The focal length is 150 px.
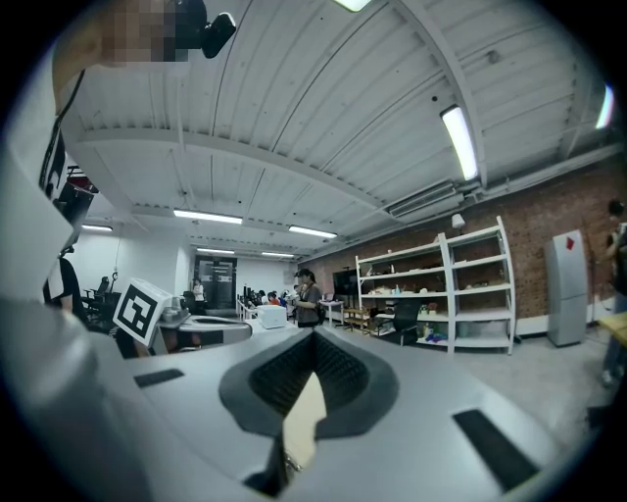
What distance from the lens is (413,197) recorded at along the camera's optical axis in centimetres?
223.8

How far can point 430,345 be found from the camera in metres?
2.026

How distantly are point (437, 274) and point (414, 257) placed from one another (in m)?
0.611

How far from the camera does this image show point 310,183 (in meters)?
2.202

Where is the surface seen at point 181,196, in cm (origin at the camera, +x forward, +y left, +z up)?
(204.1, 241.5, 102.5)

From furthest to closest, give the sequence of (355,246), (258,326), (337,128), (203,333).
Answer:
(355,246) → (258,326) → (337,128) → (203,333)

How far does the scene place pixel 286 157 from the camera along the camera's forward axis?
1655mm

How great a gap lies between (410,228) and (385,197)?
1071mm

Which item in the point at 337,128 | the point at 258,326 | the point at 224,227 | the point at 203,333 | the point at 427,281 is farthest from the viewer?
the point at 224,227

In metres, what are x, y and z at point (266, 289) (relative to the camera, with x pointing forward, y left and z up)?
(4.826, 1.643, -1.245)

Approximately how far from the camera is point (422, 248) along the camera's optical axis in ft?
7.537

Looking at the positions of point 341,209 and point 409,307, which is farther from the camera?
point 341,209

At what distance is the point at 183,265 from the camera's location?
3.673 m

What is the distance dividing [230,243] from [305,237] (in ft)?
8.216

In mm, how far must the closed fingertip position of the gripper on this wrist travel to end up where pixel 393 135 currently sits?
2044

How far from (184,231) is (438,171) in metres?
6.053

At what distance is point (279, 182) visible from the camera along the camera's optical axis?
7.007 feet

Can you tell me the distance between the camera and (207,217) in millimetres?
2146

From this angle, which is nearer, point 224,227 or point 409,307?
point 409,307

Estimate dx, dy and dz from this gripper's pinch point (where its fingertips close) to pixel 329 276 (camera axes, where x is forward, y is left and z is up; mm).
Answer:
(5100, -521, -760)

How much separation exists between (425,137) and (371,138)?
67.7cm

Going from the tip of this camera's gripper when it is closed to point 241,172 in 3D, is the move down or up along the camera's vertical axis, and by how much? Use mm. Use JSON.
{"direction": "up", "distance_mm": 1205}

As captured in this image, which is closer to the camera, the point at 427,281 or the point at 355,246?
the point at 427,281

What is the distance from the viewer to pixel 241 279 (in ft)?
14.970

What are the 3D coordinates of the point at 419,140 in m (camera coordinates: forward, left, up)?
(1.298, -1.254, 1.351)

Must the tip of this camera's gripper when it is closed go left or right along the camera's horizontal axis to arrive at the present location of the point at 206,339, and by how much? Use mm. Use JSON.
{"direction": "left", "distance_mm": 144}

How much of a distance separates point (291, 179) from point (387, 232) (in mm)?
2591
